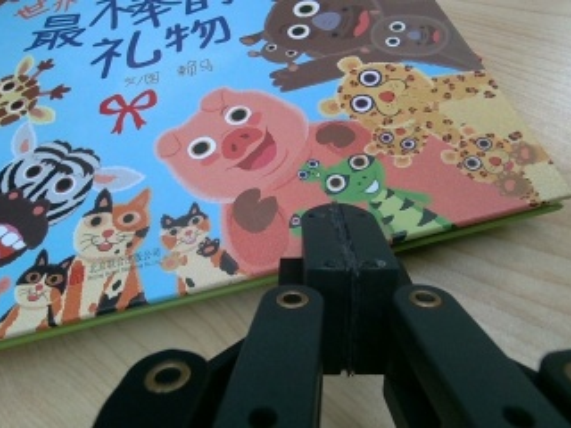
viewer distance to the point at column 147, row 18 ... 18.2 centimeters
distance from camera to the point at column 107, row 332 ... 12.8 centimeters
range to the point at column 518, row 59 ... 16.1 centimeters
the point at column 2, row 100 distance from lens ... 16.6 centimeters
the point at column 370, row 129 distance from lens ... 12.9 centimeters
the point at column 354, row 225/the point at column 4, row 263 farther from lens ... The point at column 4, row 263
